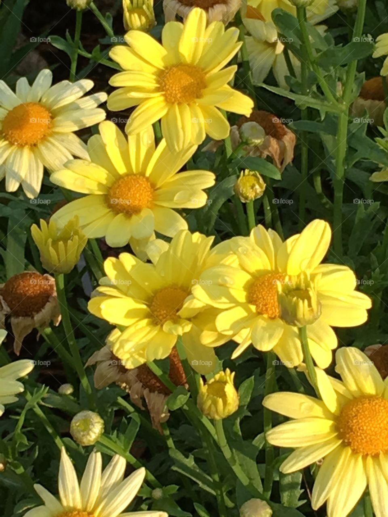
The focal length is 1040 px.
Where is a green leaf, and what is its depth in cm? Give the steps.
Location: (305, 100)
Edge pixels: (258, 85), (342, 110)
Size in pixels = sqrt((342 - 258)^2 + (110 - 85)^2) = 88 px
True size ≈ 2.9 cm
Distance = focal length * true size / size in pixels = 1040 * 2.9 / 88 = 34.3 cm
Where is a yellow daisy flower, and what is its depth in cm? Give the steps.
Location: (282, 293)
Edge pixels: (194, 286), (369, 306)
Size in pixels = sqrt((369 - 194)^2 + (306 - 286)^2) = 176 px
True size ≈ 5.0 cm
Distance = focal length * true size / size in pixels = 1040 * 5.0 / 176 = 29.5 cm
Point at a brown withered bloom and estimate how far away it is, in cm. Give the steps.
Location: (138, 380)
Edge pixels: (92, 355), (167, 396)
Size in pixels = sqrt((167 - 92)^2 + (396 - 355)^2) = 85 px
True size ≈ 2.8 cm
Distance = focal length * true size / size in pixels = 1040 * 2.8 / 85 = 34.3 cm
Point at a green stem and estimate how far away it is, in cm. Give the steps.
Location: (269, 426)
Edge pixels: (268, 497), (270, 352)
Size in pixels = sqrt((270 - 268)^2 + (497 - 352)^2) = 145 px
True size ≈ 4.5 cm
Distance = focal length * true size / size in pixels = 1040 * 4.5 / 145 = 32.3 cm
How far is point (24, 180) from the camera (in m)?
0.36
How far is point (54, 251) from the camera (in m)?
0.31
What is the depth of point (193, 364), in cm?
30.3
